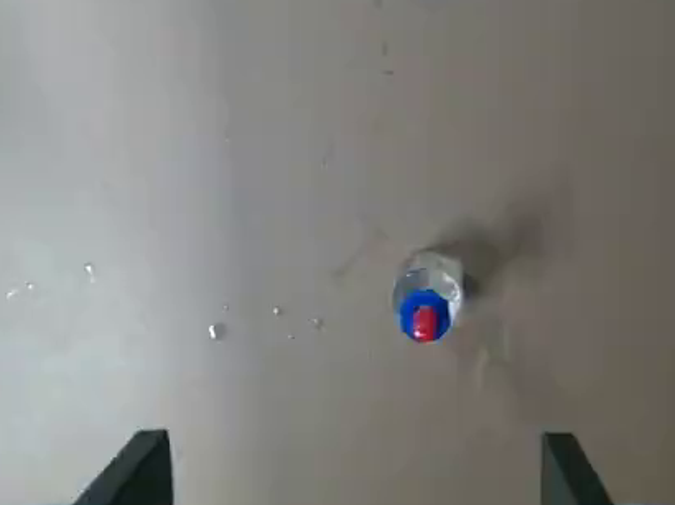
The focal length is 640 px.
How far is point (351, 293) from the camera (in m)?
0.535
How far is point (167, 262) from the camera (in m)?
0.541
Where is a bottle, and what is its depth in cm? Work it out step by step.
Pixel: (428, 291)
Edges: (395, 285), (460, 307)
Span in pixels = √((460 - 395)² + (307 - 285)²) = 69 px
True span ≈ 4.9 cm
Distance = focal length · true span / span in pixels = 640 · 4.9 / 69 = 45.4 cm
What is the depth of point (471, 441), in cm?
54.7
